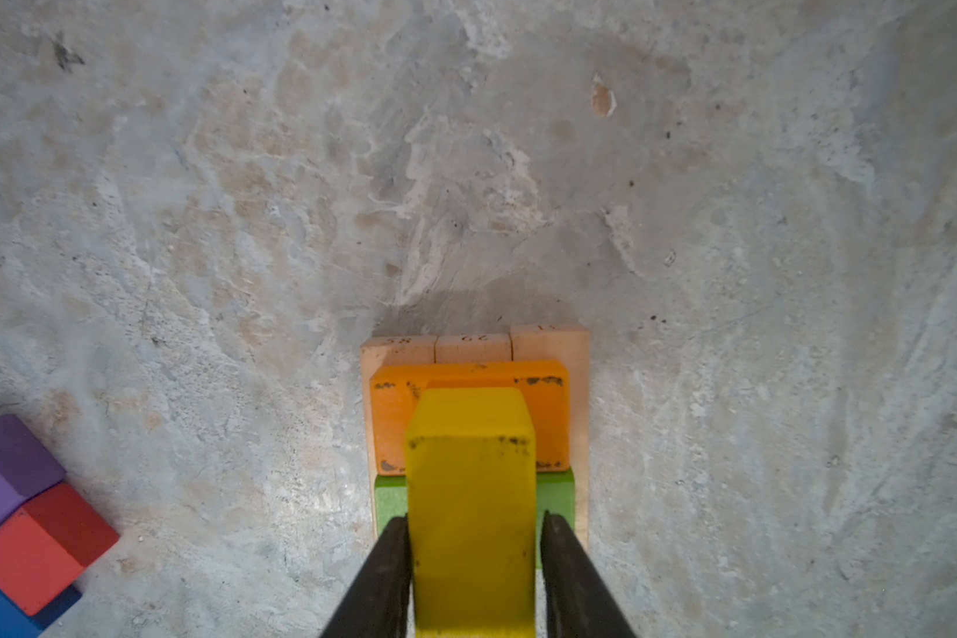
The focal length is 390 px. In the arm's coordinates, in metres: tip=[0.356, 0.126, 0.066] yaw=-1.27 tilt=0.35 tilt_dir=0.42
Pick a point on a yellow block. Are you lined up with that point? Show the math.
Yellow block: at (468, 484)
Where the gripper would land: (471, 541)
Offset right in the picture ≈ -0.001 m
Offset up in the picture ≈ 0.018 m
Picture right, in the arm's axes = (cos(yaw), sin(yaw)) = (cos(-1.27), sin(-1.27)) = (0.296, -0.955)
Picture up, in the arm's axes = (-sin(yaw), cos(yaw)) = (0.955, 0.296)
Move = offset right × picture right + offset up × picture up = -0.001 × (0.296, -0.955) + 0.018 × (0.955, 0.296) = (0.017, 0.006) m
New position = tip + move = (0.356, 0.126) + (0.017, 0.006) = (0.373, 0.132) m
Distance to move = √(0.017² + 0.006²) = 0.018 m
Lined up (within 0.02 m)? 0.018 < 0.02, so yes
